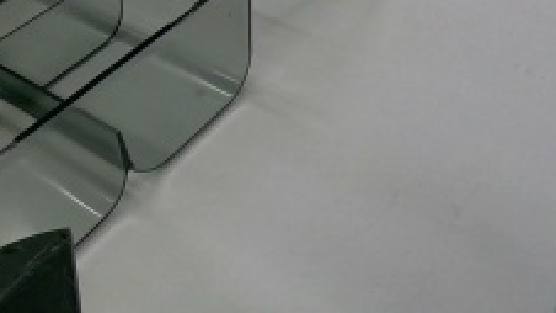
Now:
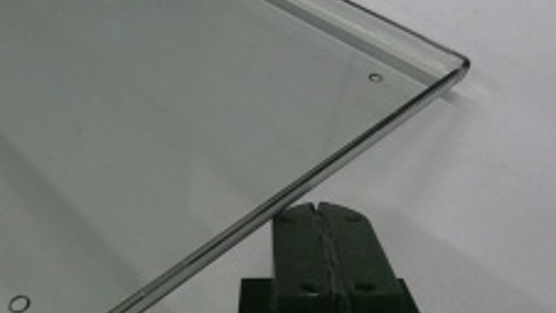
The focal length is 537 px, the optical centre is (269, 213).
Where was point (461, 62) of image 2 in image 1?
out of view
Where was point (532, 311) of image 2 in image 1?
[459, 5]
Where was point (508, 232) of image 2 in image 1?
out of view
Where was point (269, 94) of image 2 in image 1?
out of view
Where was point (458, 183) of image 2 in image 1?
out of view
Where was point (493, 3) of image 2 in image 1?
out of view
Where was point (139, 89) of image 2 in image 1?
out of view
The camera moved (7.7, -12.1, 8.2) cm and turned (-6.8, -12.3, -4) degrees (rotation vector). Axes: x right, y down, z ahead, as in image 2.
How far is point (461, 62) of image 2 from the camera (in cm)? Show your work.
Match in image 1: out of view, so can't triangulate
Estimated depth ≈ 13.6 cm
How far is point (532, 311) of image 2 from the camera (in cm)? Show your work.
Match in image 1: (459, 5)
Lens distortion: small
Without the rotation = (459, 5) rotated by (6.8, 12.3, 4) degrees = (638, -81)
Parallax in y = -81 - 311 = -392 px
Pixels from centre = -81 - 213 = -294 px
Depth = (focal length * move down - pixels from centre * move ahead) / parallax = (537 * (-12.1) - (-294) * 8.2) / (-392) = (-6497.7 - (-2410.8)) / (-392) = -4086.9 / (-392) = 10.4 cm
